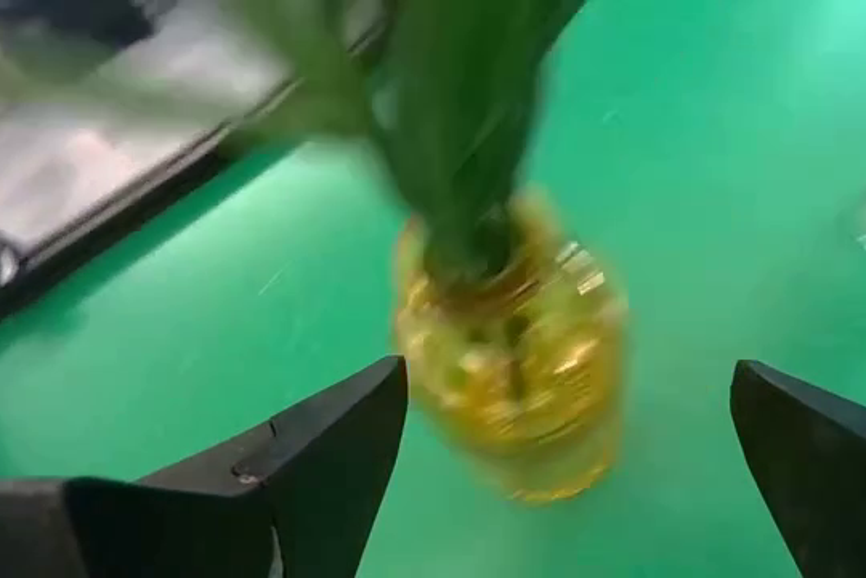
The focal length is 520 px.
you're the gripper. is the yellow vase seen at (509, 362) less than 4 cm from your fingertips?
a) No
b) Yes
b
